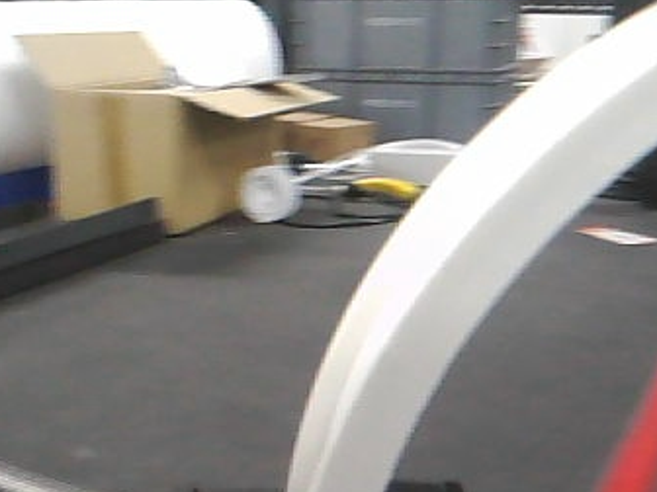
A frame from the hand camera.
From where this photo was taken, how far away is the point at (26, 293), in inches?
51.2 in
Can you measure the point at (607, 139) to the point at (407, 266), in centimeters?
2.2 cm
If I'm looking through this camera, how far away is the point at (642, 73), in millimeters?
87 mm
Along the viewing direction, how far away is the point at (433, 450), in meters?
0.928 m
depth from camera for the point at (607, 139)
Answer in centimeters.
8.7 cm
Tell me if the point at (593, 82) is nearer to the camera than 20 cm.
Yes
